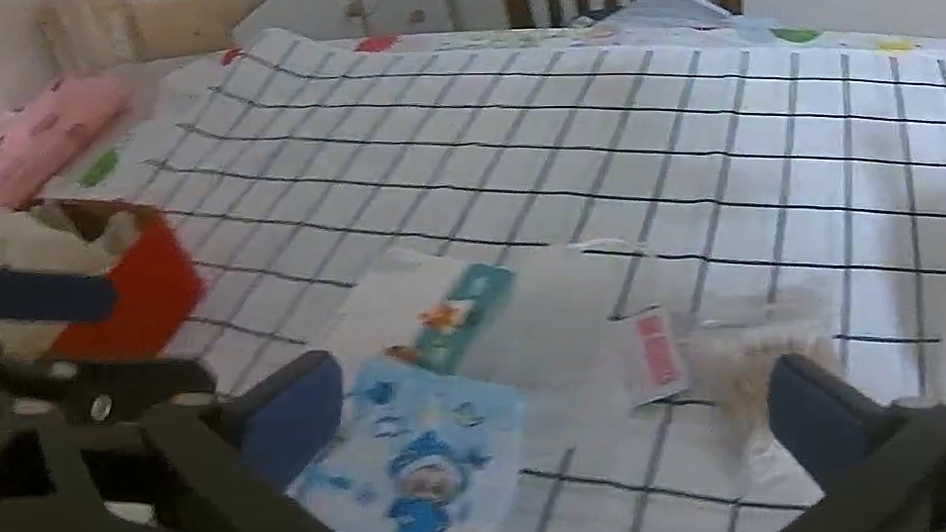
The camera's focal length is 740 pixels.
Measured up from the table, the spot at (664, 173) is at 0 in.
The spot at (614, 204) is 0 in above the table.
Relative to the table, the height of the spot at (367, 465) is 1 in.
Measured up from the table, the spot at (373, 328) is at 1 in.
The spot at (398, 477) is 1 in above the table.
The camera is 11 in above the table.
